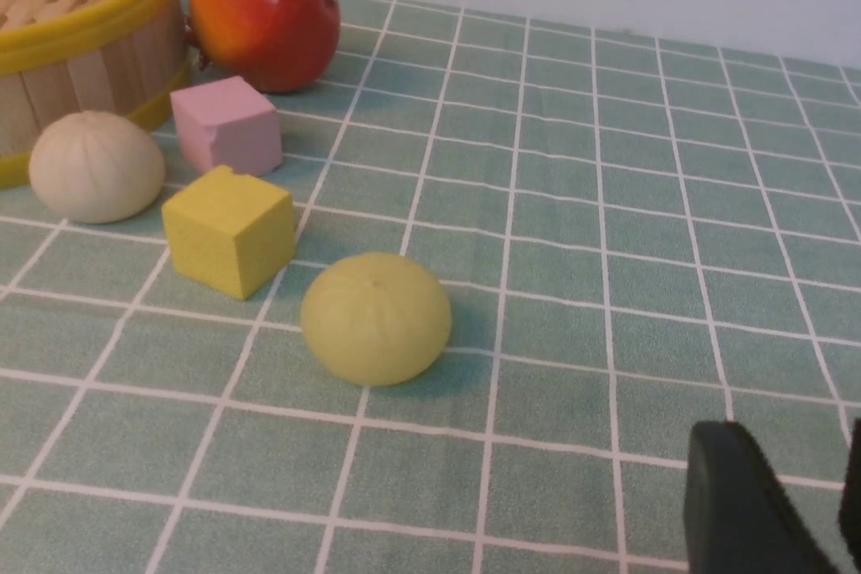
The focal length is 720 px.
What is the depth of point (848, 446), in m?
0.287
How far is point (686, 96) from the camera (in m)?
0.488
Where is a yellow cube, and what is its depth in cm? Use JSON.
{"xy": [227, 216], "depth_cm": 28.1}
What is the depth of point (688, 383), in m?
0.300
